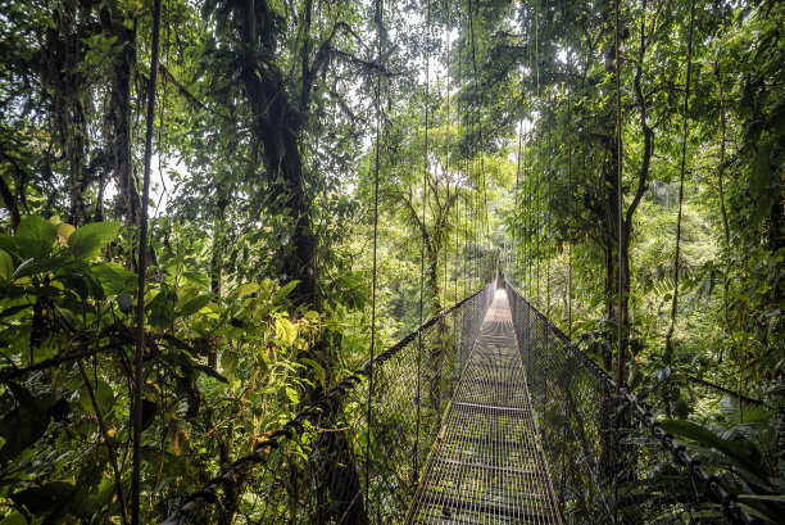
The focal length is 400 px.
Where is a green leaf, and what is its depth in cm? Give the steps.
Position in the image: (721, 446)
Edge pixels: (662, 420), (767, 473)
Size in the image = √((767 - 662)² + (473 - 420)²) = 118 px
True size ≈ 65.0 cm
Distance = focal length × true size / size in the image = 400 × 65.0 / 118 = 220.3 cm
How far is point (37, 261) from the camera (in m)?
1.619
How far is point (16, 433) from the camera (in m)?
1.479
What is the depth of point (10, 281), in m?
1.568
